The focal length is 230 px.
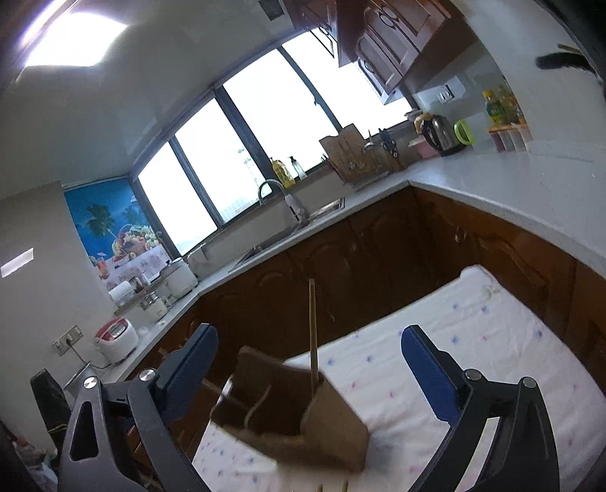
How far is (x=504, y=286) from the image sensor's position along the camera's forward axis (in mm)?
431

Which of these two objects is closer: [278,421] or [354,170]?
[278,421]

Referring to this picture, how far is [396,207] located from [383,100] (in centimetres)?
90.6

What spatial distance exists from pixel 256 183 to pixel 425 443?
6.437 ft

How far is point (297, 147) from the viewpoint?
1698mm

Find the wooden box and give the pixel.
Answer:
(303,416)

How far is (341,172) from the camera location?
139.2 centimetres

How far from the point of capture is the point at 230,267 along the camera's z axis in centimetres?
163.4

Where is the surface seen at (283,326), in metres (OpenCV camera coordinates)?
(-0.153, 0.419, 1.428)

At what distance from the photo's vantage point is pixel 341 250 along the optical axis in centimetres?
118.1

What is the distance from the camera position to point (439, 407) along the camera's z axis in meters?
0.06

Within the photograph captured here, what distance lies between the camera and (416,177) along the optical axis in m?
0.93

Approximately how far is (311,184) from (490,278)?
1.44 m

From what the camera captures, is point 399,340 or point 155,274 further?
point 155,274

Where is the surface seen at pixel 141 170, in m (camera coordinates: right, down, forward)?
(-1.768, -0.955, 1.886)

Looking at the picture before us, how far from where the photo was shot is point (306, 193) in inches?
64.48

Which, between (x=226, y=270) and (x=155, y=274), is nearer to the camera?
(x=226, y=270)

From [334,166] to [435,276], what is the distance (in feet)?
2.99
